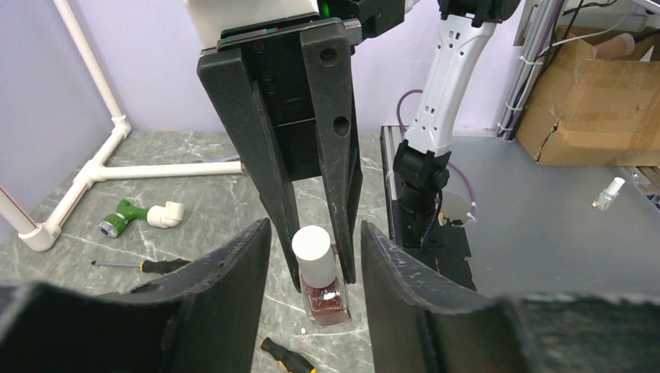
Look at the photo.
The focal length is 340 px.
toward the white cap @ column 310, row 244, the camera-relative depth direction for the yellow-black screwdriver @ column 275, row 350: closer
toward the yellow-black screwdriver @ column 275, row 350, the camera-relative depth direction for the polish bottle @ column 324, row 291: farther
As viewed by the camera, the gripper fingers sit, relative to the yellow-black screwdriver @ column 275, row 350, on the right.
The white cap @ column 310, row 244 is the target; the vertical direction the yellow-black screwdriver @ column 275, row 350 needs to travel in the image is up.
